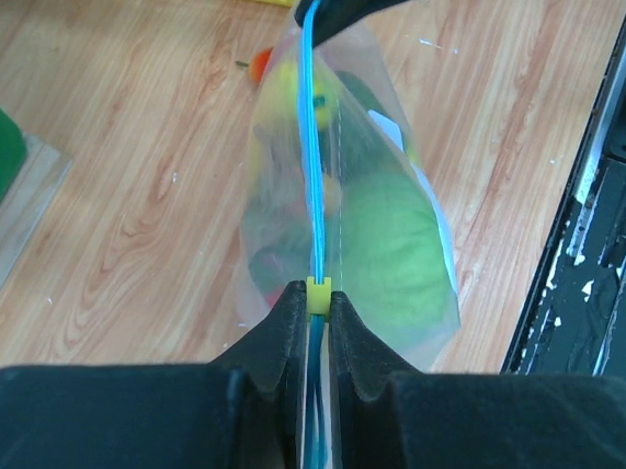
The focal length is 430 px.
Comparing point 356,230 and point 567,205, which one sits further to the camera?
point 567,205

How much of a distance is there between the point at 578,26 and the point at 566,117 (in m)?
0.103

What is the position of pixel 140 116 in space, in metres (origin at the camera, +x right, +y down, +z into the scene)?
(-0.175, -0.120, 0.437)

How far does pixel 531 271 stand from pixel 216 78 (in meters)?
0.362

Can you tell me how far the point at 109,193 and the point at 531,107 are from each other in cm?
42.7

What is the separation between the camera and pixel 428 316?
222 mm

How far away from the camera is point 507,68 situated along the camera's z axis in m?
0.430

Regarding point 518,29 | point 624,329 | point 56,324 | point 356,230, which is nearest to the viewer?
point 356,230

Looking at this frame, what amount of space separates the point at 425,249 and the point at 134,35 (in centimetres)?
40.3

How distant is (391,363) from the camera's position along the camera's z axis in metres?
0.079

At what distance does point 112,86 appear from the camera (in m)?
0.445

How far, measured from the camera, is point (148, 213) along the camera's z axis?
0.418 meters

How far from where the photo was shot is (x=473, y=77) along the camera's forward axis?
430 millimetres

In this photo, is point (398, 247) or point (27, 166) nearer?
point (398, 247)

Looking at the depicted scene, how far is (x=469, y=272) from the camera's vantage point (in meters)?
0.394

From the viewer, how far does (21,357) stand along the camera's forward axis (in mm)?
398

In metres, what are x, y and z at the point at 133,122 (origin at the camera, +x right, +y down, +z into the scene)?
(-0.182, -0.114, 0.437)

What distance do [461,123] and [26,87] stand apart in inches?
17.64

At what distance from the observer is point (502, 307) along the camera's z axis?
0.387m

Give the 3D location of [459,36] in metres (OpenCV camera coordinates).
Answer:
(0.151, -0.204, 0.439)

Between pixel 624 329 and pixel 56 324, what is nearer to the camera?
pixel 624 329

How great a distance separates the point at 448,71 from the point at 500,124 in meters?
0.075

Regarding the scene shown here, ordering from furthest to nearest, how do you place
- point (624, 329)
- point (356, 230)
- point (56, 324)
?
point (56, 324)
point (624, 329)
point (356, 230)
